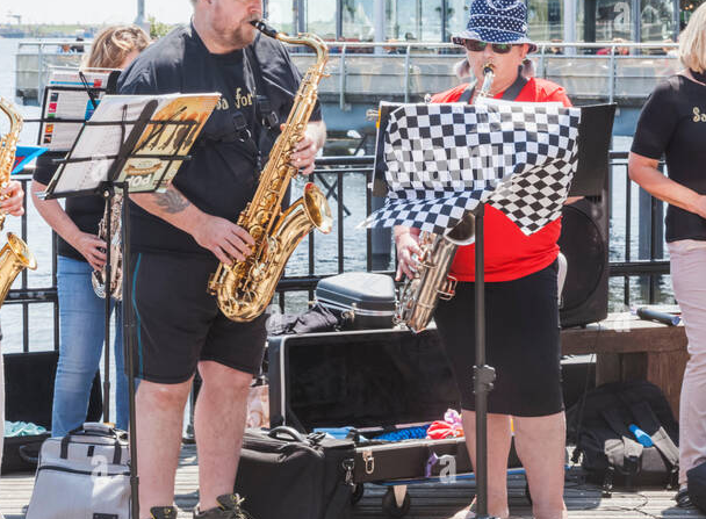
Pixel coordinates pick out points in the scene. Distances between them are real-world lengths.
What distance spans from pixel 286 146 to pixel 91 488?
5.07 feet

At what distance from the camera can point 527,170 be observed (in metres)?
4.73

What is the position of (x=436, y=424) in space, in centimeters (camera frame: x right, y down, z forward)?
(34, 67, 629)

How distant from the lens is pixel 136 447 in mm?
4907

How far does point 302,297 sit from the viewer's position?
16784 mm

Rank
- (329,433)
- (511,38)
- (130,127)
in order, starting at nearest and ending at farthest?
(130,127)
(511,38)
(329,433)

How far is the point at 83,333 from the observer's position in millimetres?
6557

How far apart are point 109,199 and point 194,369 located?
640mm

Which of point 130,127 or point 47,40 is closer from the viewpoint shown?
point 130,127

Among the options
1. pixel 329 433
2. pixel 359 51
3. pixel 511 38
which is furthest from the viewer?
pixel 359 51

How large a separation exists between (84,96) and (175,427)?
155 centimetres

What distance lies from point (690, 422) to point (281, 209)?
1.98 m

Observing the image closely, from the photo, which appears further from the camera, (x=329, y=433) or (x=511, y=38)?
(x=329, y=433)

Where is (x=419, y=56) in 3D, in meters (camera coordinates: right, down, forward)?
(1.33, -4.04, 30.53)

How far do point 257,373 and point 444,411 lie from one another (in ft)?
4.20

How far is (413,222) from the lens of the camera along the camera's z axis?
471 centimetres

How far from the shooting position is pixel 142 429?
203 inches

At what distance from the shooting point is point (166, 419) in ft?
16.8

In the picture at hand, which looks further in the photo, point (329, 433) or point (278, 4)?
point (278, 4)

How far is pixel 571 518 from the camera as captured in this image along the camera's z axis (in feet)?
19.7

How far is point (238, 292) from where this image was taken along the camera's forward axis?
520cm

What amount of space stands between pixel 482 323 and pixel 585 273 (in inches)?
68.9

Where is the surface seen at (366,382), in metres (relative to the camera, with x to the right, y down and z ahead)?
(0.06, 0.51, 6.42)
